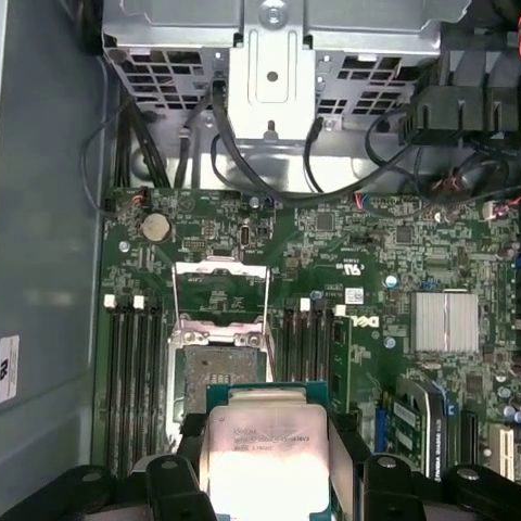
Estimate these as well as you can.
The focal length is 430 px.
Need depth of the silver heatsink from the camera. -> ~30.0 cm.
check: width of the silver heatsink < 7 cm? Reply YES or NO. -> YES.
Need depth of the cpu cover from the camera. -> ~31.3 cm.
